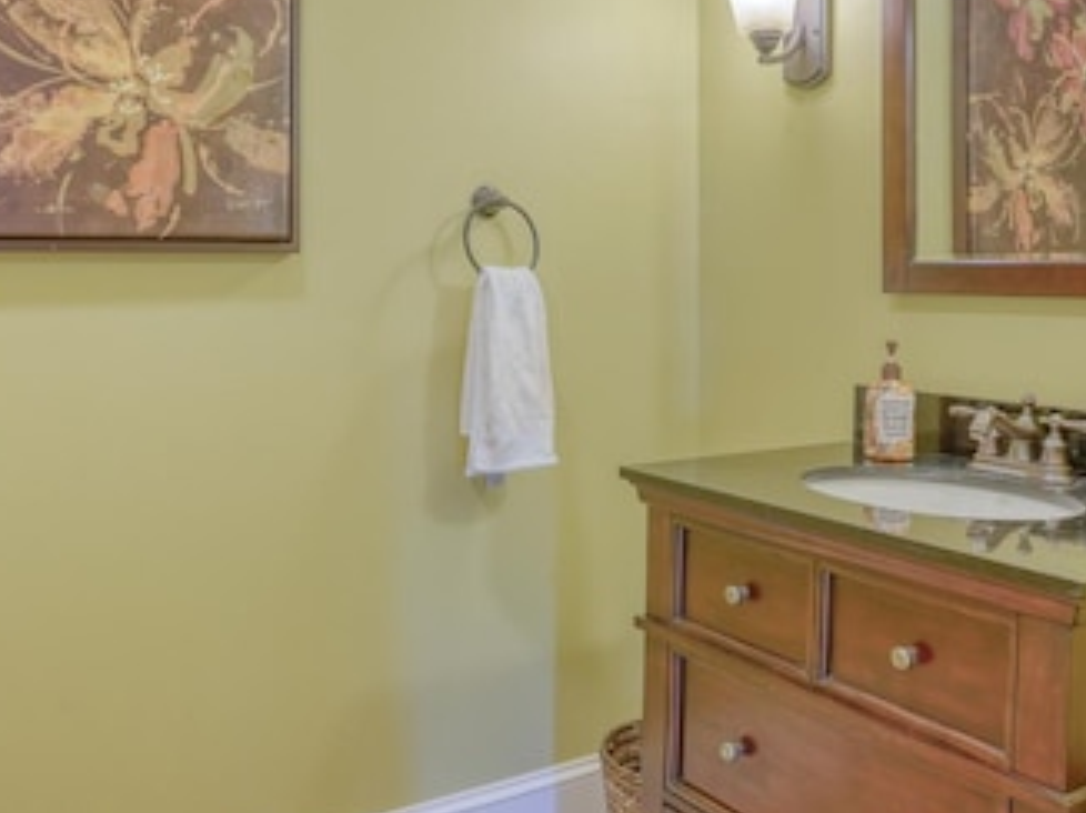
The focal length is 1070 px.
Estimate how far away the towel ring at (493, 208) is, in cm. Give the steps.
Endpoints: (482, 184), (482, 270)
Actual size ≈ 17.5 cm
Apparent size = 270 - 184 = 86 px
Depth = focal length * actual size / apparent size = 1070 * 17.5 / 86 = 217.7 cm
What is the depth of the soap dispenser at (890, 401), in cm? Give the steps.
Endpoints: (890, 339), (890, 464)
Actual size ≈ 21.4 cm
Apparent size = 464 - 339 = 125 px
Depth = focal length * actual size / apparent size = 1070 * 21.4 / 125 = 183.2 cm
